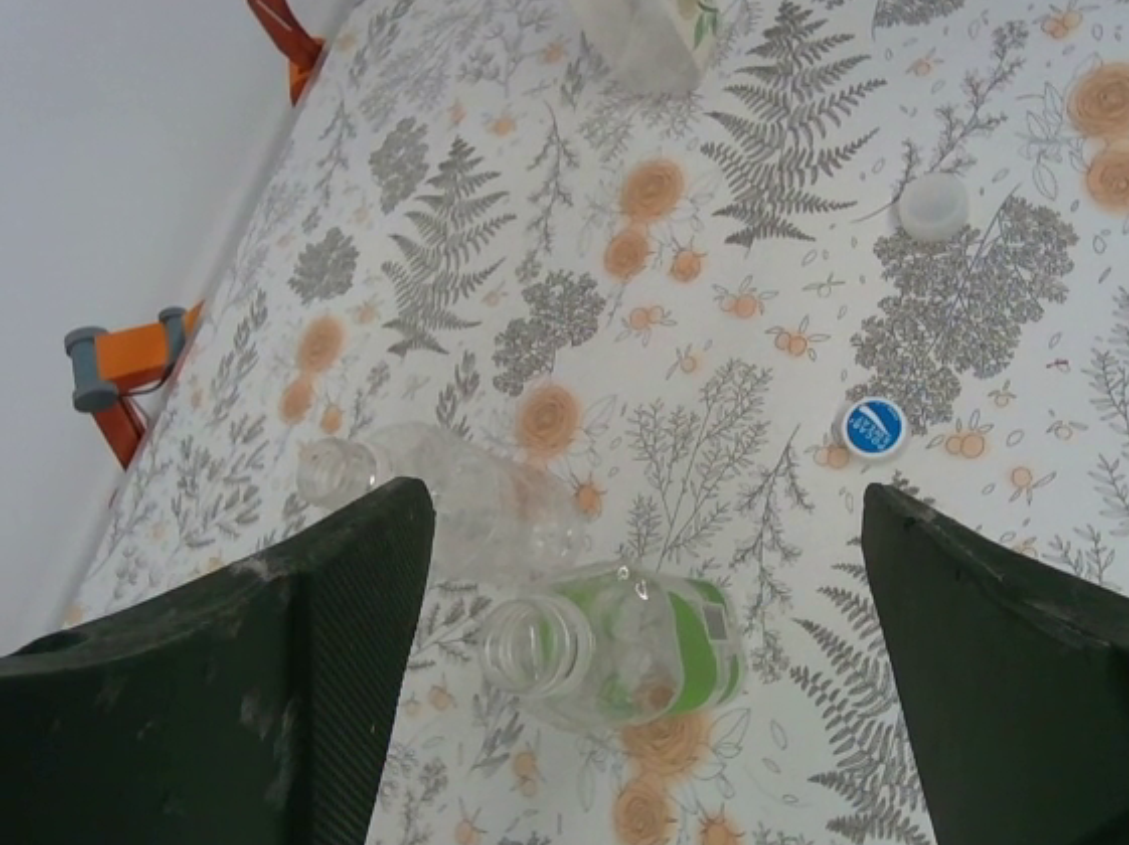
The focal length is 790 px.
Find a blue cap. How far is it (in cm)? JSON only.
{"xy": [874, 425], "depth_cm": 35.9}
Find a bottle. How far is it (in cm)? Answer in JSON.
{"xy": [610, 646], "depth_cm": 26.1}
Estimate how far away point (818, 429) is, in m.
0.384
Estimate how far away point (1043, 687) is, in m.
0.078
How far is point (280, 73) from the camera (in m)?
0.644
